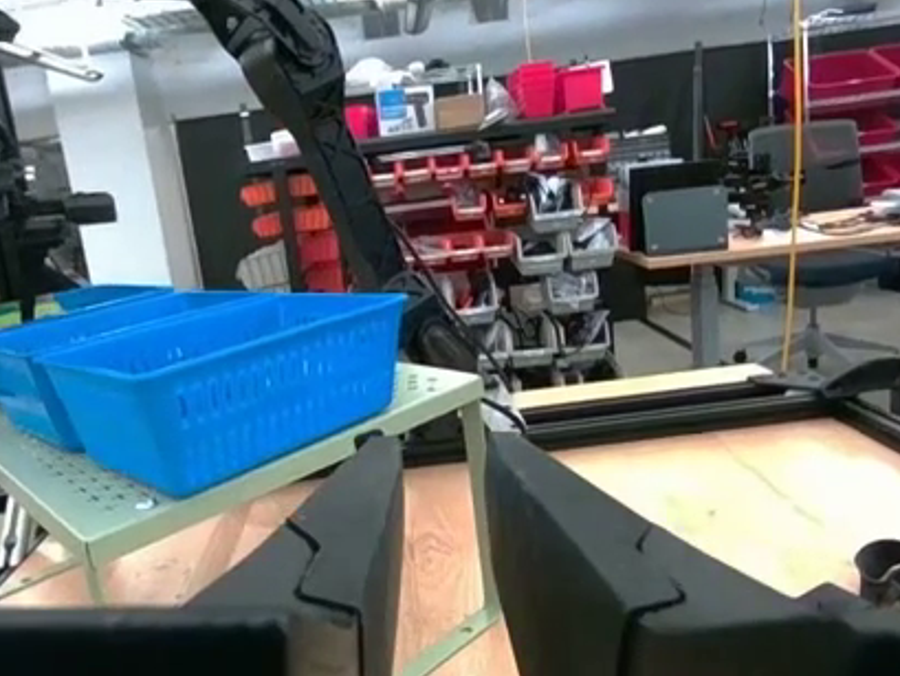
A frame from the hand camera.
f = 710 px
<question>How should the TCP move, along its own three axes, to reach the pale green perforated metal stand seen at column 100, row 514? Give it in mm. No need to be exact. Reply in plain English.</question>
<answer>Estimate: 122 millimetres to the left, 112 millimetres down and 150 millimetres forward.</answer>
